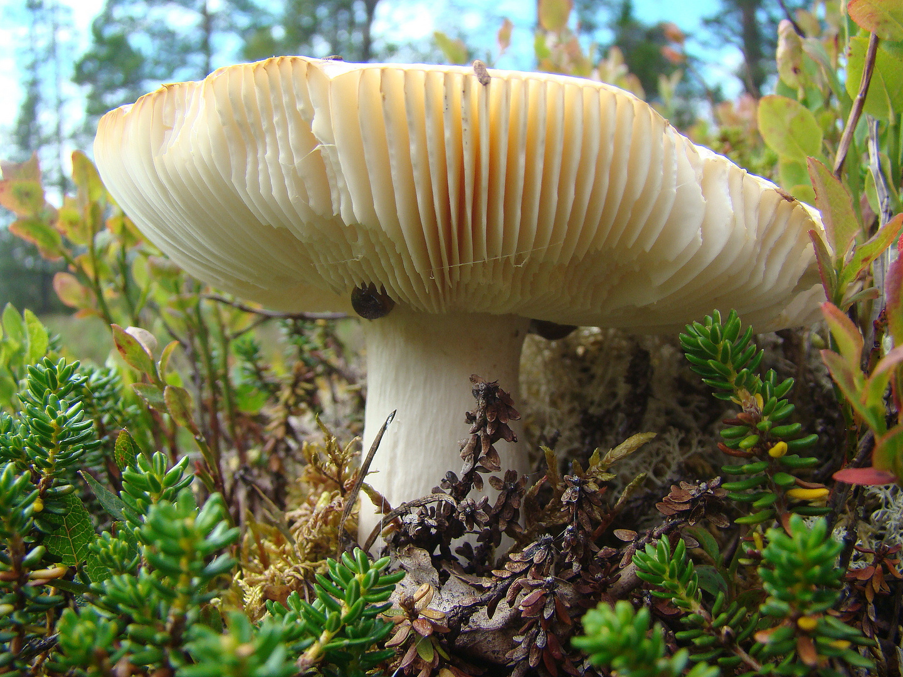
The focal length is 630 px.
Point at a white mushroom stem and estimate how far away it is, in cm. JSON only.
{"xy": [431, 396], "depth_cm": 11.5}
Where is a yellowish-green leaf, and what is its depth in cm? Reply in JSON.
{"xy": [833, 207], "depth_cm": 8.3}
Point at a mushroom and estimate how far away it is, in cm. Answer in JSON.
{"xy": [451, 219], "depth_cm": 8.9}
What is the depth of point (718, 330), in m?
0.08
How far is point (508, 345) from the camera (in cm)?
12.0
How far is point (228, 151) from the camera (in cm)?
8.3
